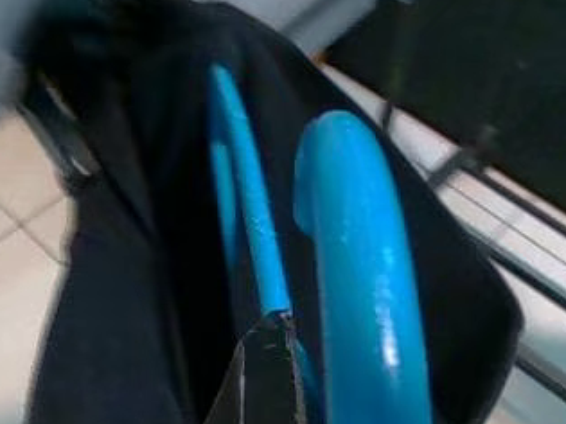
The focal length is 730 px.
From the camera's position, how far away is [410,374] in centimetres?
6.3

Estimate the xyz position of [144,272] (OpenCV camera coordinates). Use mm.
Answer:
(-37, 16, 191)

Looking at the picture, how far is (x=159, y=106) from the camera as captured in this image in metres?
0.211

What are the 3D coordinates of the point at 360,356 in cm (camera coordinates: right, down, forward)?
(0.7, 1.3, 6.4)

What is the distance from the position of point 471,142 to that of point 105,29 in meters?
0.928

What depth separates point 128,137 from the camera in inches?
8.26

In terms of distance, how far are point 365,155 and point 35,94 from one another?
173 millimetres

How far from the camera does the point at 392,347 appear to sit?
6.4 centimetres

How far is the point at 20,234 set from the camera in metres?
1.124

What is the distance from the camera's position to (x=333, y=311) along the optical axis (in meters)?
0.067

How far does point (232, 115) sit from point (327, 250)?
11.9 cm

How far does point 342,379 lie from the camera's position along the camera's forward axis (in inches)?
2.52

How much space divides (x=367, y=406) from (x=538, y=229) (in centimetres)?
118.7

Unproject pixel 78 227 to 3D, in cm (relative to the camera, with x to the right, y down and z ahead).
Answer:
(-5.9, 0.4, 20.5)

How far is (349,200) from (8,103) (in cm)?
19.3

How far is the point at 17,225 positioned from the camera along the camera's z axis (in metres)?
1.135

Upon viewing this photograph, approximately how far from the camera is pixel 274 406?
0.079m
